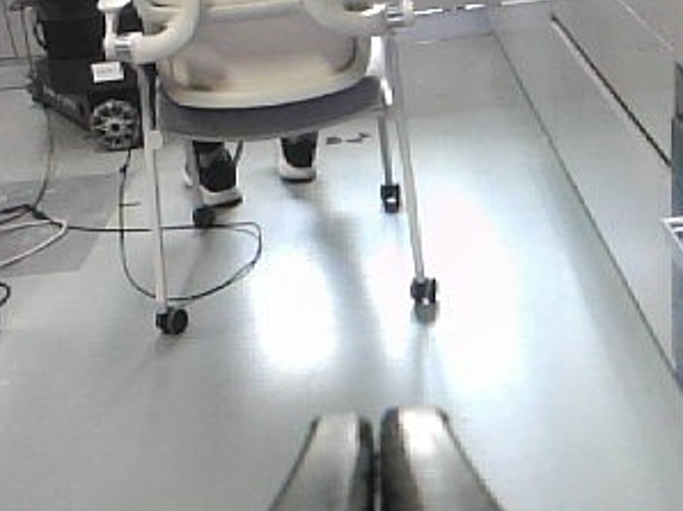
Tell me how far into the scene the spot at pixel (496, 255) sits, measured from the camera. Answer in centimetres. ~233 cm
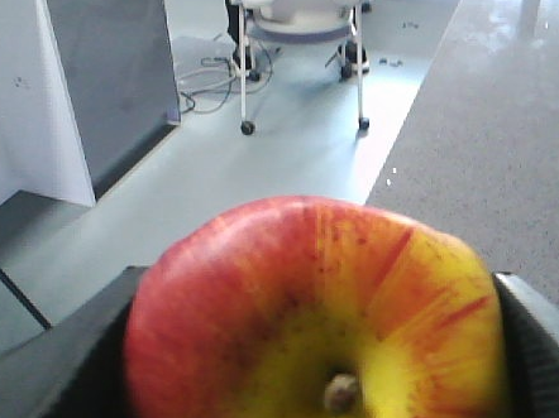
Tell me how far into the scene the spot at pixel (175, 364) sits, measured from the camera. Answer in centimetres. ~10 cm
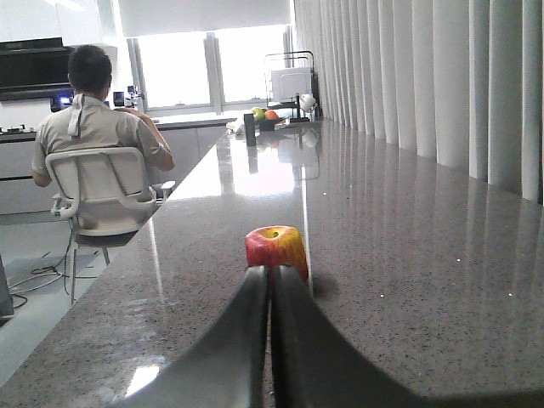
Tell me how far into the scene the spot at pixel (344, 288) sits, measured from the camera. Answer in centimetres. ~46 cm
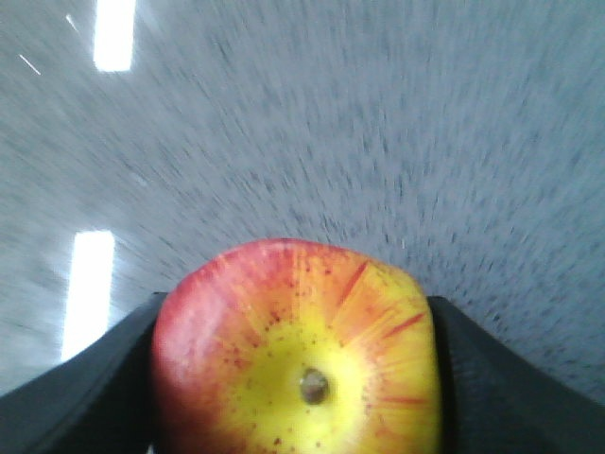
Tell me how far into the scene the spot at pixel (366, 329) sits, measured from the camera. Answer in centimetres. ~9 cm
